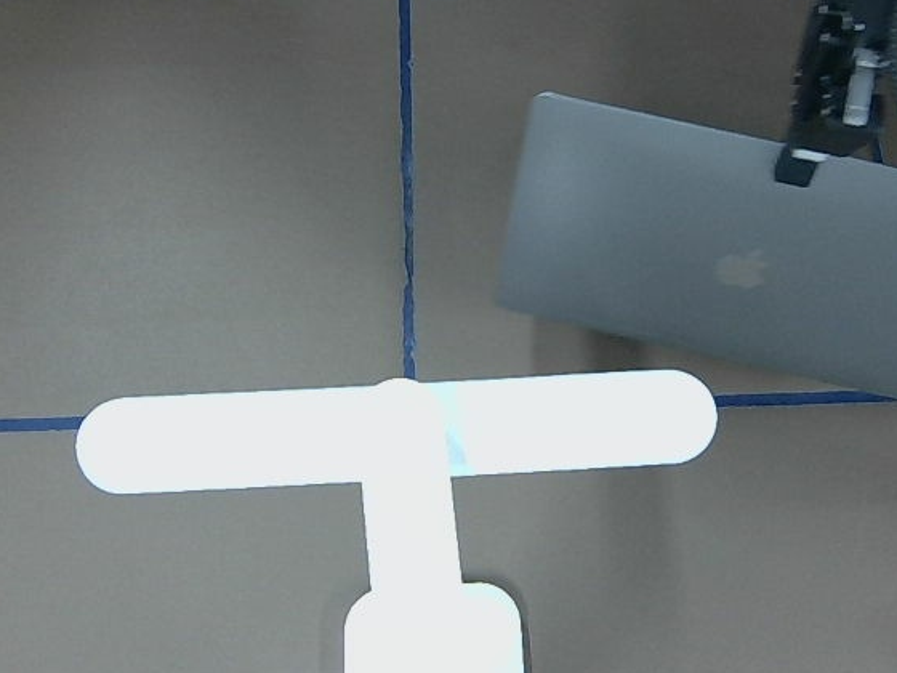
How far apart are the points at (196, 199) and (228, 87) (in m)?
0.11
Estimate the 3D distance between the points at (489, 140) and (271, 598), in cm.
40.3
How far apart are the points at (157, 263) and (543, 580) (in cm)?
38.8
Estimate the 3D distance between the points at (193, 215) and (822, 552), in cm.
54.9
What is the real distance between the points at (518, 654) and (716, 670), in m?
0.14
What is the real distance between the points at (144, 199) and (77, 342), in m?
0.13
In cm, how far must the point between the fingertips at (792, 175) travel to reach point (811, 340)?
15.2
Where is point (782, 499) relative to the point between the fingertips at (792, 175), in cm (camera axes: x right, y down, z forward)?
4.2, 22.3, 17.7
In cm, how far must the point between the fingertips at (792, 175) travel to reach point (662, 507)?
29.0
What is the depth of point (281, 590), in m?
0.78
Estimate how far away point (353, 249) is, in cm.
88.6
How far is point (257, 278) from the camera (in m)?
0.88
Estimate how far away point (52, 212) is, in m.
0.89
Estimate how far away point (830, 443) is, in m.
0.84
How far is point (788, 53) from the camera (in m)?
0.98
